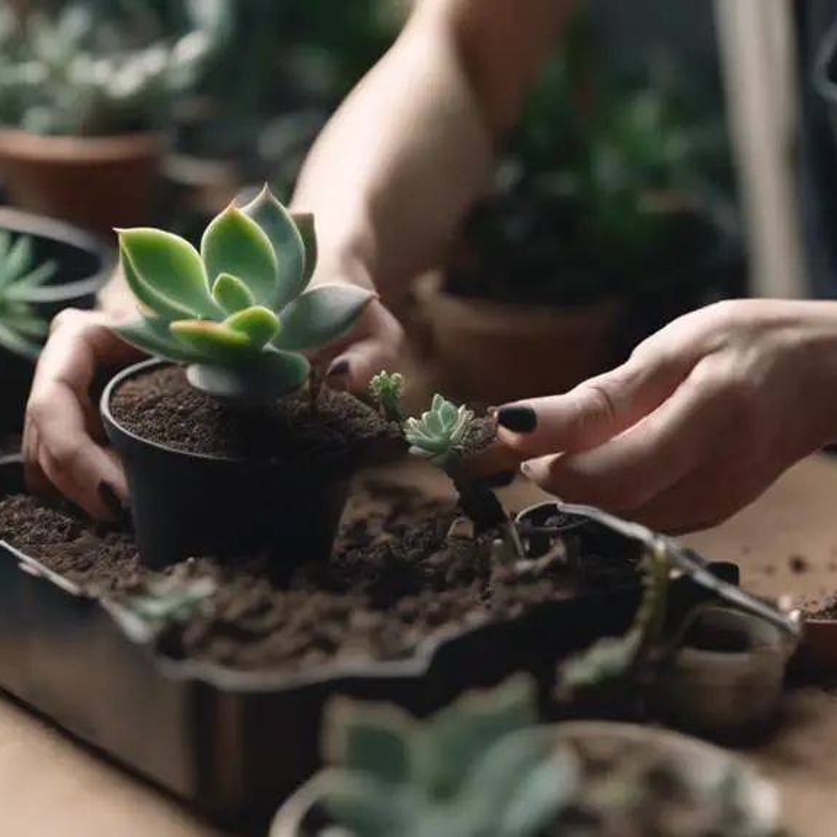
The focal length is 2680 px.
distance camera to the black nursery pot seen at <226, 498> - 3.3 feet
